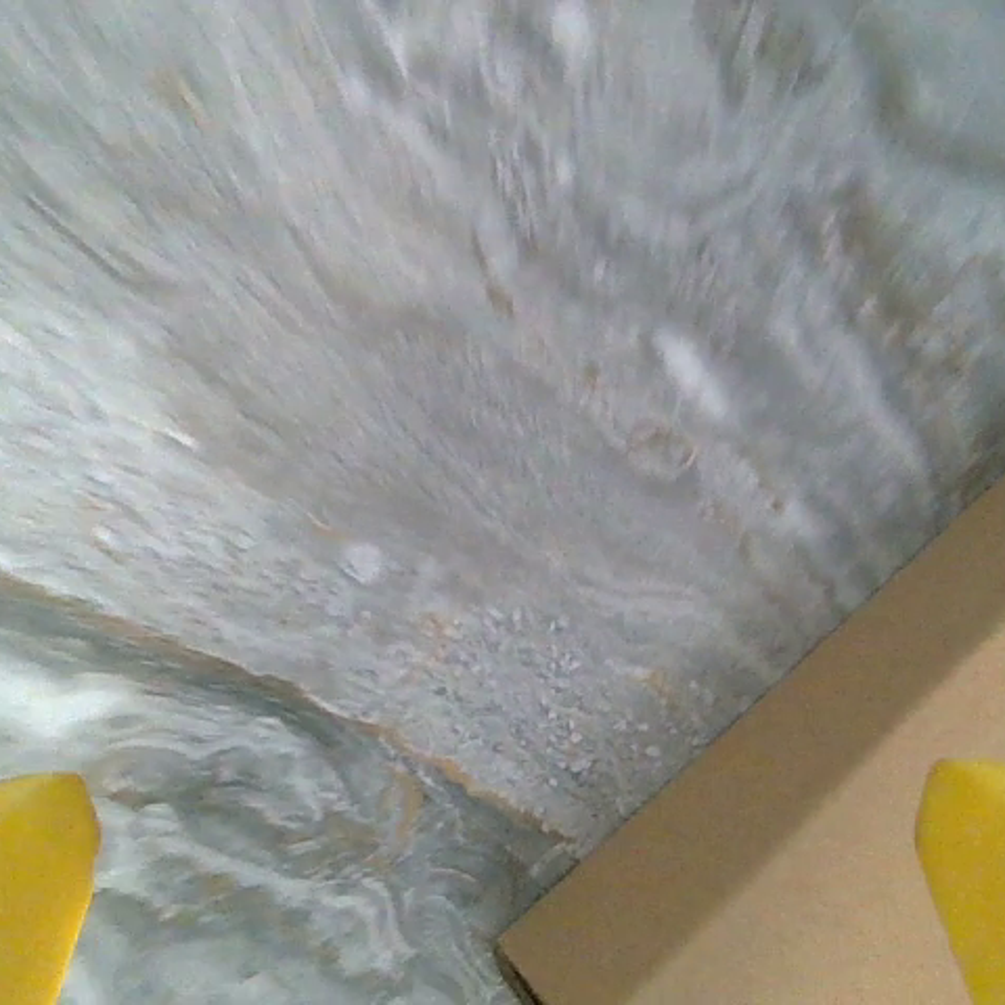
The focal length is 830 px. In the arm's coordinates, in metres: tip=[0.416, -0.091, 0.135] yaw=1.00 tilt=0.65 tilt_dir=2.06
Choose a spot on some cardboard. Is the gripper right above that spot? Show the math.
Cardboard: pixel (765, 884)
Where the gripper would land: (334, 693)
Gap right in the image ≈ 0.088 m
Gap up in the image ≈ -0.041 m
Image right, in the arm's axes = (cos(yaw), sin(yaw)) = (cos(1.00), sin(1.00)) = (0.540, 0.841)
Image up, in the arm's axes = (-sin(yaw), cos(yaw)) = (-0.841, 0.540)
Move = gap right × image right + gap up × image up = 0.088 × (0.540, 0.841) + (-0.041) × (-0.841, 0.540) = (0.082, 0.052) m
Goal = tip + move = (0.416, -0.091) + (0.082, 0.052) = (0.498, -0.039) m
Distance to move = √(0.082² + 0.052²) = 0.097 m
Lined up (within 0.02 m)? 0.097 ≥ 0.02, so no
